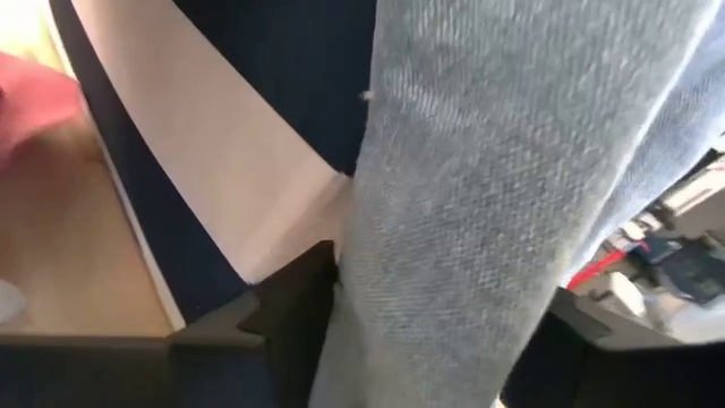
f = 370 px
Looking through the wrist camera, the vertical separation between the gripper's forward line and the cloth located at (476, 194) is 34 mm up.
To be in line with the cloth located at (476, 194), the fingertips should slide 11 mm to the right.
